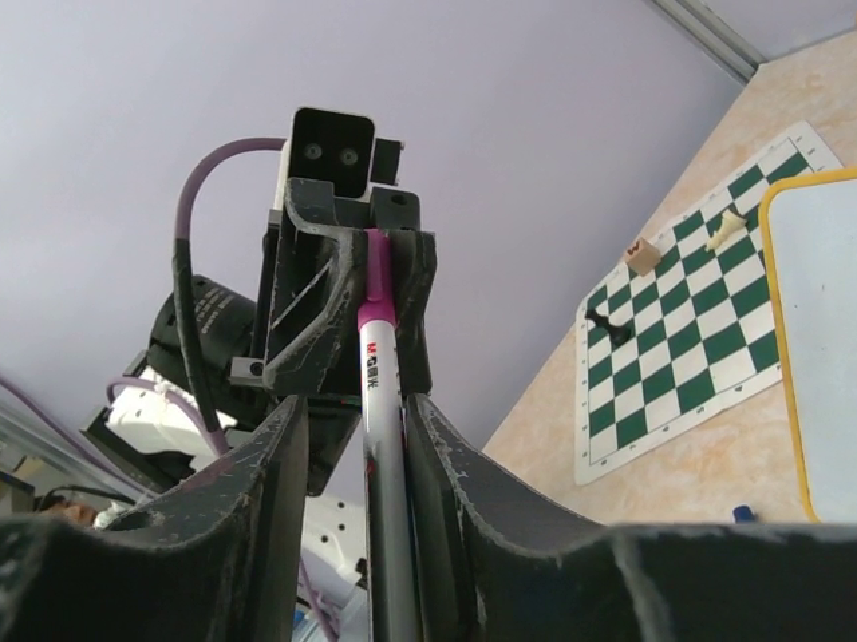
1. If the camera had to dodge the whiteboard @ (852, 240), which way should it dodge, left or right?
Left.
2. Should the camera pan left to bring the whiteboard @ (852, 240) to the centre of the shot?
No.
